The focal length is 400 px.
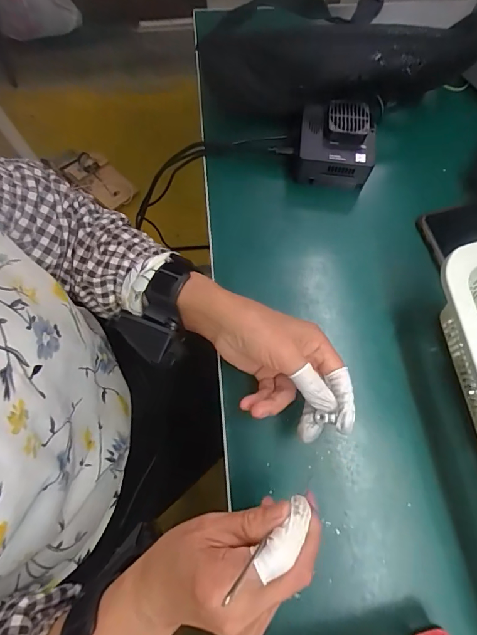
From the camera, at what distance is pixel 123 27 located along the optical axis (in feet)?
4.52

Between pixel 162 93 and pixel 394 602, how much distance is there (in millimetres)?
1628

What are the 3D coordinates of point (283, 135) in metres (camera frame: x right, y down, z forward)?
(0.051, -0.208, 0.429)

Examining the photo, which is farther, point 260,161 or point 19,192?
point 260,161

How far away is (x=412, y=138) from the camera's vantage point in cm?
46.6

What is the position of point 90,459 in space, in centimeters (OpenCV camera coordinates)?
(-14.9, 14.2, 42.4)

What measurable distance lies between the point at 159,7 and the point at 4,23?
0.51 metres

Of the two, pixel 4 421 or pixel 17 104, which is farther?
pixel 17 104

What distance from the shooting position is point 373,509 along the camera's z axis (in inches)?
13.43

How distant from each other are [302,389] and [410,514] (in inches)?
5.84

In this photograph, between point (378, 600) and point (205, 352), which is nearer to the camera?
point (378, 600)

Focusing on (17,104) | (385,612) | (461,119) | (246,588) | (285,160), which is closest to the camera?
(246,588)

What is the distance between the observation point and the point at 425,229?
15.95 inches

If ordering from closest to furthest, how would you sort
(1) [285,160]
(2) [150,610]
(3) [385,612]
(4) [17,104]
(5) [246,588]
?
(5) [246,588]
(2) [150,610]
(3) [385,612]
(1) [285,160]
(4) [17,104]

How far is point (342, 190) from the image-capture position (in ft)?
1.38

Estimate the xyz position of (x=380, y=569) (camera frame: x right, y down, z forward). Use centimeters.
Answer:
(11.1, 19.4, 33.0)

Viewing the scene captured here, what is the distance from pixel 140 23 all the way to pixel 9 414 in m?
1.60

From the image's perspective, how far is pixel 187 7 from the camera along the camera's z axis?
1293 mm

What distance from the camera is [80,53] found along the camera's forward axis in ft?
4.50

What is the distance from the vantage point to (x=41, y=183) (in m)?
0.34

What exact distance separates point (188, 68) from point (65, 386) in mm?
1501

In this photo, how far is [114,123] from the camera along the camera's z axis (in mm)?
1534

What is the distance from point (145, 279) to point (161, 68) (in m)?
1.44
